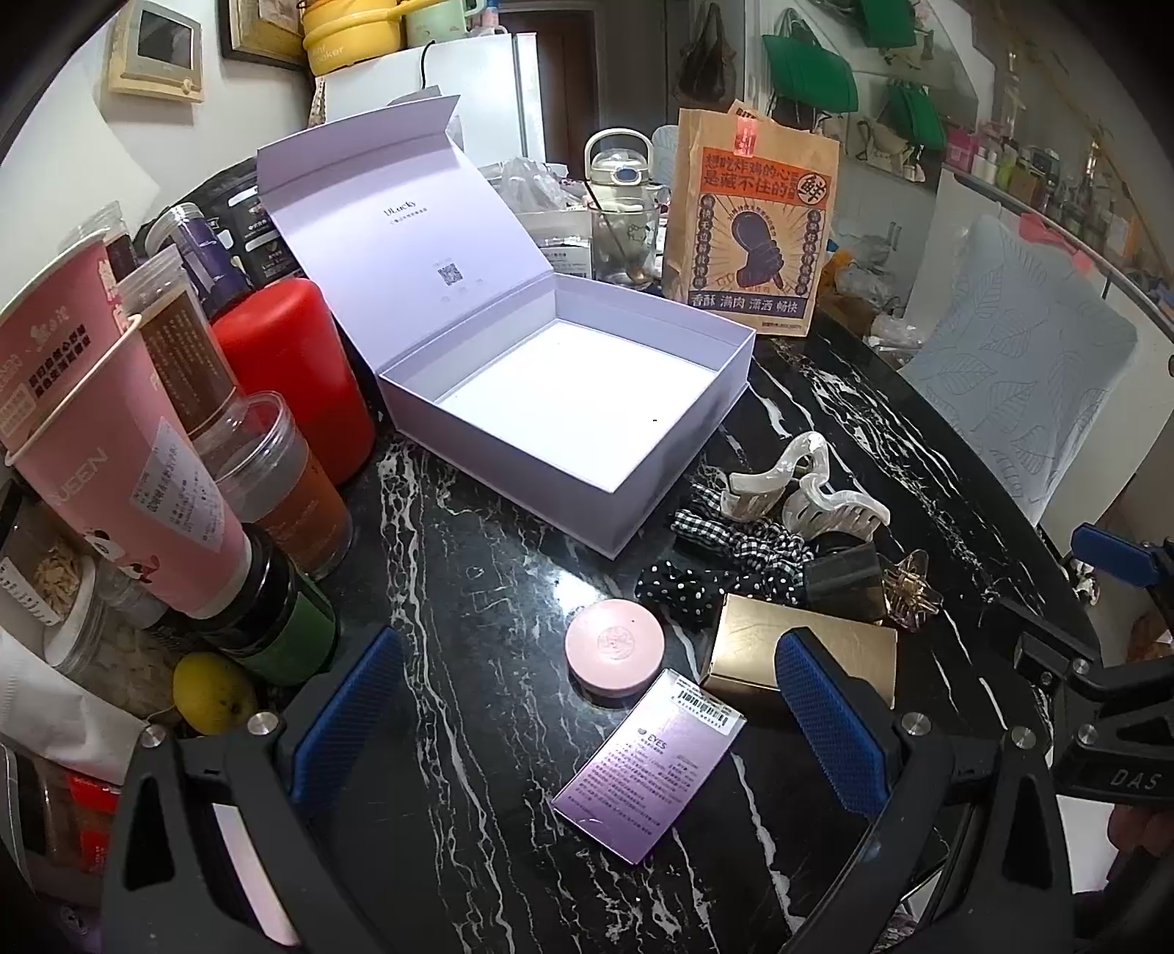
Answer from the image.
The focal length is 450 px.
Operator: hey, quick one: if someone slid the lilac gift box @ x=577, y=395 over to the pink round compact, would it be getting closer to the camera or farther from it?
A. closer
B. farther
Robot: A.
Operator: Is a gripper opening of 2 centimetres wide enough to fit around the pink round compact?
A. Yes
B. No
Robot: B.
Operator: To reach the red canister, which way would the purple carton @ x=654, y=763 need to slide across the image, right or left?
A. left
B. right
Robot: A.
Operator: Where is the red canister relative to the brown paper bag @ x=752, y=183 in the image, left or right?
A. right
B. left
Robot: B.
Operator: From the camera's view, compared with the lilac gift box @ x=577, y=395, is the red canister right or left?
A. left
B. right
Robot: A.
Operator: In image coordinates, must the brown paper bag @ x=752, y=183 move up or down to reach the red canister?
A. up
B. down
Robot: B.
